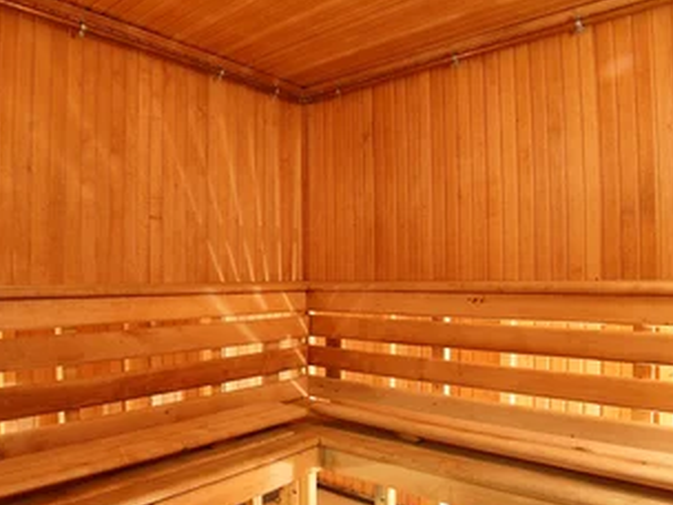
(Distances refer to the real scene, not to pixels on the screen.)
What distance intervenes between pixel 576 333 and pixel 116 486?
2.13 metres

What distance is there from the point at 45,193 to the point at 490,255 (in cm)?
297

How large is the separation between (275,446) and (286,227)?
2.51 m

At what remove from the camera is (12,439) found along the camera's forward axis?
204 cm

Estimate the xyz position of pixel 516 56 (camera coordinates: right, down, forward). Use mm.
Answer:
(1187, -1318, 3906)

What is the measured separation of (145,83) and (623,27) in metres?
3.06

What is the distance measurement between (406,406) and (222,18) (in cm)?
266

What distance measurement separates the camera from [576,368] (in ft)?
12.2

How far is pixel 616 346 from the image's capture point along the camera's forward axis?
2532 millimetres

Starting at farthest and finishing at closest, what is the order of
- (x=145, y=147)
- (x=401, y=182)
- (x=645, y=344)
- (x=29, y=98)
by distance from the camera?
1. (x=401, y=182)
2. (x=145, y=147)
3. (x=29, y=98)
4. (x=645, y=344)

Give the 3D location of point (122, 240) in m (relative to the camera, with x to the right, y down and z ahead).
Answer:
(-1.44, -0.08, 3.50)

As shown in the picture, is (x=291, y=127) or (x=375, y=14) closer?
(x=375, y=14)

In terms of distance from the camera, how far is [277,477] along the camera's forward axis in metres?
2.41

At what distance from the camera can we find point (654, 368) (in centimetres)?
306

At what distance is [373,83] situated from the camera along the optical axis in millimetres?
4540

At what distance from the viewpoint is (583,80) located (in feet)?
12.1

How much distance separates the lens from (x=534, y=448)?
2.37 metres

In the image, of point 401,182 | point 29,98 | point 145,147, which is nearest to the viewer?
point 29,98

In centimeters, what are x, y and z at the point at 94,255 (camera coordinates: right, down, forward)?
(-157, 3, 334)

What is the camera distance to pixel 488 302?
2888mm

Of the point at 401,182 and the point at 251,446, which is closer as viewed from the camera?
the point at 251,446

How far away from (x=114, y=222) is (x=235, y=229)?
3.42ft

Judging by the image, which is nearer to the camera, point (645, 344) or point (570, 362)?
point (645, 344)
